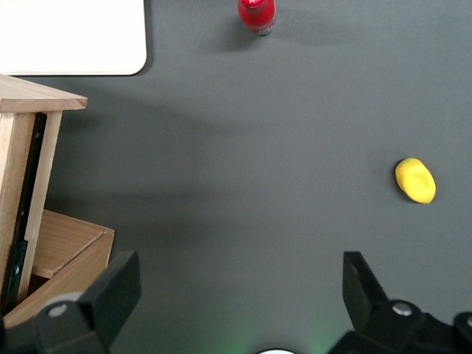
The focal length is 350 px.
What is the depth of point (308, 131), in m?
0.61
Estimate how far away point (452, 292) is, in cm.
65.5
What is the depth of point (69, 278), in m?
0.54
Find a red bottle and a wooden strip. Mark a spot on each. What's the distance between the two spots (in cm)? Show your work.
Red bottle: at (256, 4), depth ≈ 41.6 cm
Wooden strip: at (77, 276), depth ≈ 56.3 cm
Gap across the image ≈ 48.5 cm
Depth gap = 56.3 - 41.6 = 14.7 cm
Total distance = √(gap across the image² + depth gap²) = √(48.5² + 14.7²) = 50.7 cm
